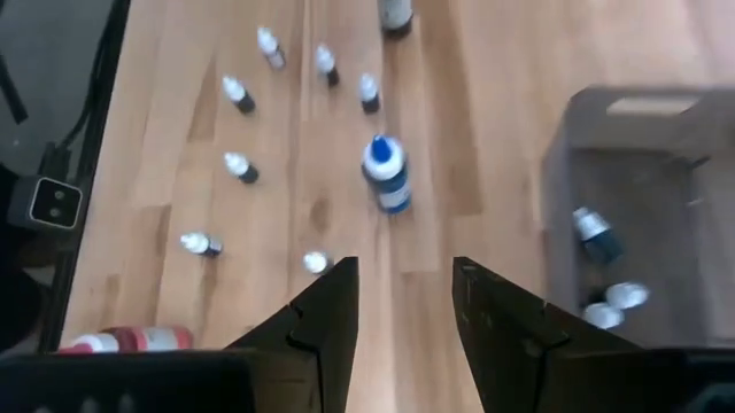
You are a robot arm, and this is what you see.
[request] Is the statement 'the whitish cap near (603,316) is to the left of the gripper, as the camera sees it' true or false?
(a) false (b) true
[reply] (a)
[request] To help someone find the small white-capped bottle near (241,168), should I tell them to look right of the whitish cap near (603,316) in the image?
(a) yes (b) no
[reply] (b)
